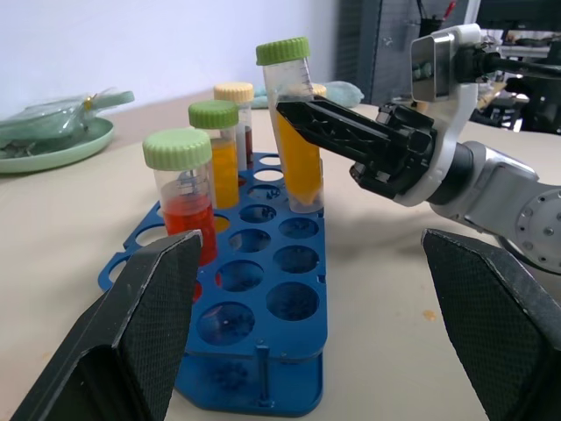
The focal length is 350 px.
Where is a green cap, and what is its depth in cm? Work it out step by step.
Location: (294, 48)
Edges: (257, 56), (309, 46)
Size in pixels = √((309 − 257)² + (56 − 46)²) = 53 px
Real size ≈ 3.3 cm
Distance from the camera = focal length × real size / size in pixels = 350 × 3.3 / 53 = 21.8 cm
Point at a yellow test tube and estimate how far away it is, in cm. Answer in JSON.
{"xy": [215, 116], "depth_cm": 22.6}
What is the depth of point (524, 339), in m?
0.061
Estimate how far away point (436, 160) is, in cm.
21.9
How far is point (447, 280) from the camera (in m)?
0.088
